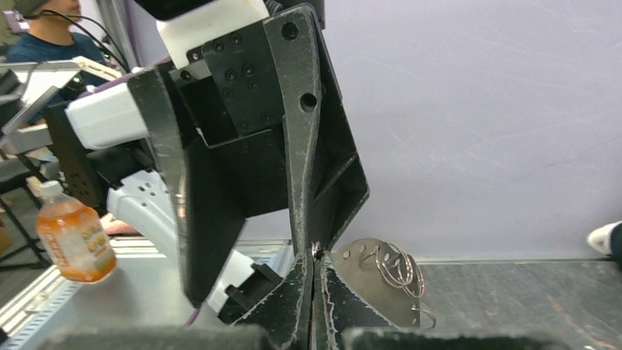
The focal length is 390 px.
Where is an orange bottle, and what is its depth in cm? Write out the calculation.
Pixel: (76, 236)
Edges: (46, 182), (96, 282)
Size in pixels = √((96 − 46)² + (282 − 182)²) = 112 px
True size ≈ 20.5 cm
Distance = focal length × true size ÷ size in pixels = 390 × 20.5 ÷ 112 = 71.4 cm
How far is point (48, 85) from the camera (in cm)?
46.2
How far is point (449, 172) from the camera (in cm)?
68.2
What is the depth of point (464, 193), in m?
0.699
